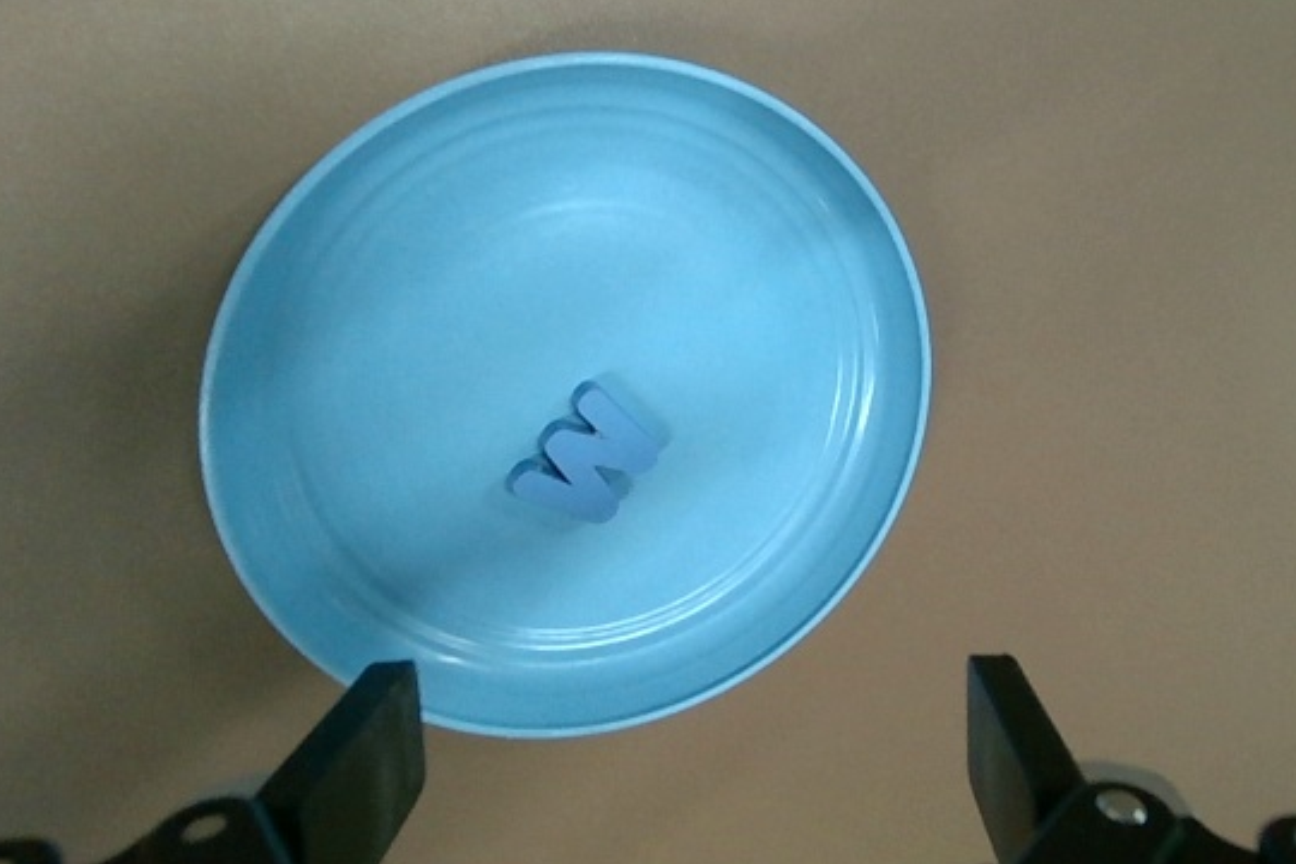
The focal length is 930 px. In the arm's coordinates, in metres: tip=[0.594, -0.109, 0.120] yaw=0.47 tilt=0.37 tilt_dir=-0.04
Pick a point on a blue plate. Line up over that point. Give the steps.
Blue plate: pixel (565, 406)
Spot straight below the gripper: (591, 434)
Offset right in the picture ≈ -0.006 m
Offset up in the picture ≈ 0.006 m
Picture right, in the arm's axes = (cos(yaw), sin(yaw)) = (cos(0.47), sin(0.47)) = (0.892, 0.453)
Picture up, in the arm's axes = (-sin(yaw), cos(yaw)) = (-0.453, 0.892)
Move = offset right × picture right + offset up × picture up = -0.006 × (0.892, 0.453) + 0.006 × (-0.453, 0.892) = (-0.008, 0.003) m
Target = tip + move = (0.594, -0.109) + (-0.008, 0.003) = (0.586, -0.106) m
Length of the move = √((-0.008)² + 0.003²) = 0.009 m
Lined up before moving (within 0.02 m)? 0.009 < 0.02, so yes
